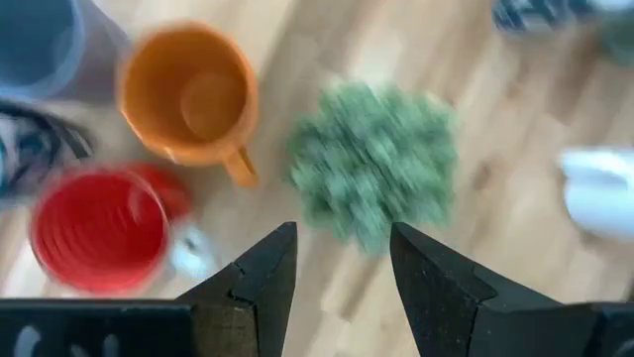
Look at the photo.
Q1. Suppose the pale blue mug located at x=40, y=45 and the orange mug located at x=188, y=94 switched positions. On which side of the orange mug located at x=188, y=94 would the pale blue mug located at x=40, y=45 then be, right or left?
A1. right

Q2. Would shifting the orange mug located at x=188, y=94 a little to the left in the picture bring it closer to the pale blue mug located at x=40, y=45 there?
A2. yes

